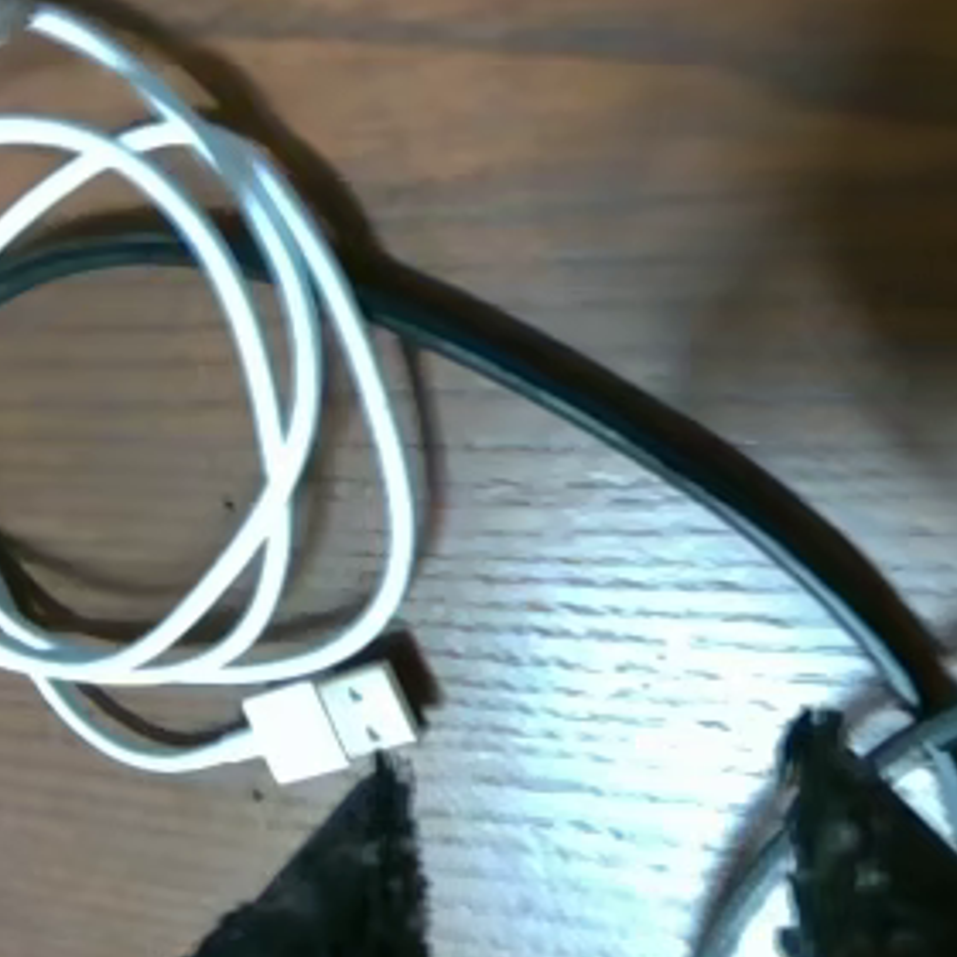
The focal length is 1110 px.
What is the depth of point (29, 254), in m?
0.157
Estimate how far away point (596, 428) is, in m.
0.137
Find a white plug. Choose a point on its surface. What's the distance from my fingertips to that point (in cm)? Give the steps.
Where the fingertips would meet: at (569, 864), depth: about 9.5 cm
White plug: at (333, 719), depth: about 16.0 cm
Ahead = object depth - fingertip depth = 16.0 - 9.5 = 6.5 cm
Right of the fingertips: about -3.4 cm
Down from the fingertips: about 0.3 cm
Distance = sqrt(ahead^2 + right^2 + down^2) = sqrt(6.5^2 + (-3.4)^2 + 0.3^2) = 7.3 cm
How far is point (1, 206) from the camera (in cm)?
15.7
